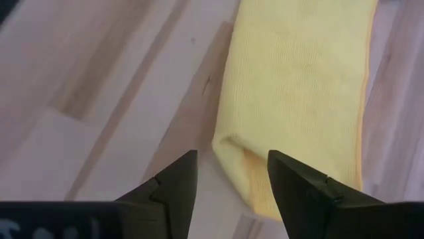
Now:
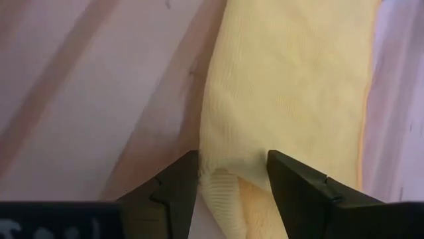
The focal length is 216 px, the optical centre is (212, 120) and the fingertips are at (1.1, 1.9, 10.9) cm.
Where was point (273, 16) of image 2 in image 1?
[267, 38]
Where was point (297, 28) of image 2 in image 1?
[288, 44]
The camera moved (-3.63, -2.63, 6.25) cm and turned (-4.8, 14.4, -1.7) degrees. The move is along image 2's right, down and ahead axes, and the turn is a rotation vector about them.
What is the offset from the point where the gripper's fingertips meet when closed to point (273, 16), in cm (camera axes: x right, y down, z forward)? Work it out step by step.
Match in image 1: (267, 38)
Lens distortion: small
Corrected for the turn = (267, 38) rotated by (4.8, -14.4, 1.7) degrees = (215, 21)
Parallax in x = 215 - 273 = -58 px
Pixels from centre = 215 - 212 = 3 px
Depth = (focal length · move right - pixels from centre · move ahead) / parallax = (216 · (-3.63) - 3 · 6.25) / (-58) = (-784.08 - 18.75) / (-58) = -802.83 / (-58) = 13.8 cm
Right of the camera = (x - centre x) · depth / focal length = (273 - 212) · 13.8 / 216 = 3.9 cm
Down from the camera = (y - centre y) · depth / focal length = (16 - 120) · 13.8 / 216 = -6.6 cm
From the fingertips = (right, down, depth) - fingertips = (3.9, -6.6, 13.8) - (1.1, 1.9, 10.9) = (2.8, -8.5, 2.9) cm
Would closing now pinch that exact spot? no
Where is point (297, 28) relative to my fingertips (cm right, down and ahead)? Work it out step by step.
Match in image 1: (288, 44)
Lens distortion: small
Corrected for the turn = (288, 44) rotated by (4.8, -14.4, 1.7) degrees = (235, 29)
Parallax in x = 235 - 297 = -62 px
Pixels from centre = 235 - 212 = 23 px
Depth = (focal length · move right - pixels from centre · move ahead) / parallax = (216 · (-3.63) - 23 · 6.25) / (-62) = (-784.08 - 143.75) / (-62) = -927.83 / (-62) = 15.0 cm
Right of the camera = (x - centre x) · depth / focal length = (297 - 212) · 15.0 / 216 = 5.9 cm
Down from the camera = (y - centre y) · depth / focal length = (28 - 120) · 15.0 / 216 = -6.4 cm
From the fingertips = (right, down, depth) - fingertips = (5.9, -6.4, 15.0) - (1.1, 1.9, 10.9) = (4.8, -8.3, 4.1) cm
Would closing now pinch that exact spot? no
